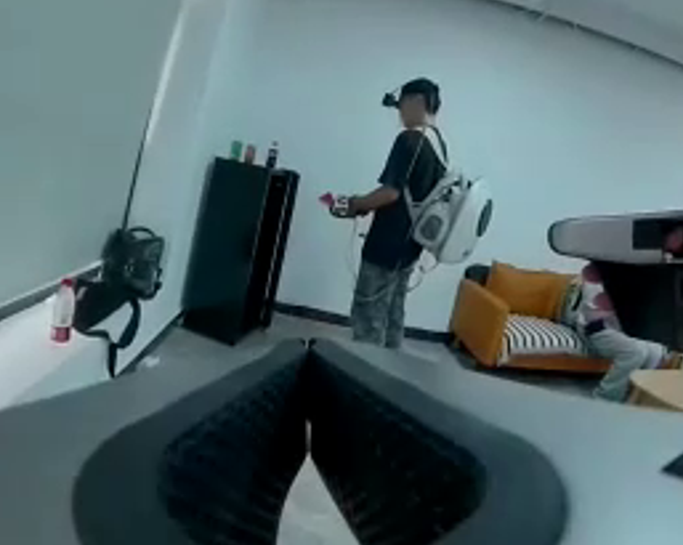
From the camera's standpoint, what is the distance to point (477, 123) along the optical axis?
9.193ft

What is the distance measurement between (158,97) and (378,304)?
142.3 cm

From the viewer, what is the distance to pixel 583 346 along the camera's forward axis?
254.0 cm

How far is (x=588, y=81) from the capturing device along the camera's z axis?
2.808m

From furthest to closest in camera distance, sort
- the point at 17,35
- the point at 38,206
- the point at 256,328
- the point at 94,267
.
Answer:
the point at 256,328 → the point at 94,267 → the point at 38,206 → the point at 17,35

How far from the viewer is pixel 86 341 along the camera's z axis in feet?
4.008

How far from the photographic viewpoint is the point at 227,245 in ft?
7.368

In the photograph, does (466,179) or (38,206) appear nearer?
(38,206)

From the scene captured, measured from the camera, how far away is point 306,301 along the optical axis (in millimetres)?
3020

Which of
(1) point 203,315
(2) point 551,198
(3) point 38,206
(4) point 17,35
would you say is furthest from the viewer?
(2) point 551,198

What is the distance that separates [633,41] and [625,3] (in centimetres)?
34.6

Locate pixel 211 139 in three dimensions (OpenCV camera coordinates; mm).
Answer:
(-706, -694, 2015)

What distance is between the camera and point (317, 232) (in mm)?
2890

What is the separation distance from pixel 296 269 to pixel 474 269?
4.239 feet

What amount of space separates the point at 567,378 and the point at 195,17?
314.5 cm

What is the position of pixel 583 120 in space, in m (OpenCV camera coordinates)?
(1.998, -1.100, 2.885)

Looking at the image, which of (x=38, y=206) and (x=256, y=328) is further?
(x=256, y=328)

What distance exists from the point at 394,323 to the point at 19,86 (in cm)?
179.8

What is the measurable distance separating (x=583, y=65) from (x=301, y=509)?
3497 millimetres

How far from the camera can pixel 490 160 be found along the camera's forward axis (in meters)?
2.884

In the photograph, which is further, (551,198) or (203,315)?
(551,198)

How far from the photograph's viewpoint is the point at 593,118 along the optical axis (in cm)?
288.9

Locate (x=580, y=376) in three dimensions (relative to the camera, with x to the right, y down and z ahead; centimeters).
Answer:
(161.5, 77.9, 269.7)
